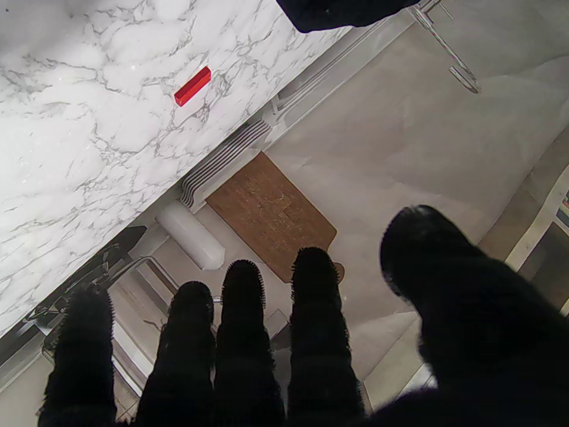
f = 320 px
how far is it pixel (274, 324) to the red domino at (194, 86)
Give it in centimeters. 48.6
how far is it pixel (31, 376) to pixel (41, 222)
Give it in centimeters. 46.3
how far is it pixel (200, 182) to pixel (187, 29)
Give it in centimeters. 43.2
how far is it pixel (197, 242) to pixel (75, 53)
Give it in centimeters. 49.9
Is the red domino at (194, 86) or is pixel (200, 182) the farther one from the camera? pixel (200, 182)
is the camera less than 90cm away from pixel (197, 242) Yes
